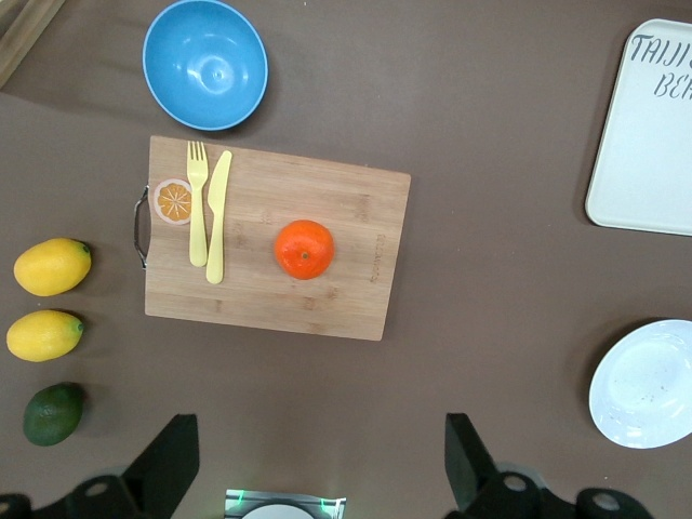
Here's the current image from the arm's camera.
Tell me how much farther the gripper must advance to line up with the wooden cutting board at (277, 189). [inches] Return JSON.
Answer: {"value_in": 15.2}
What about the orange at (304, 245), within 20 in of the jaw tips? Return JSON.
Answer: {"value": true}
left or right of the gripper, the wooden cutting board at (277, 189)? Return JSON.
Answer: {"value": "left"}
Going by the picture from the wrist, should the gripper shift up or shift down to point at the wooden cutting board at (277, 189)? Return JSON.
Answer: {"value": "up"}
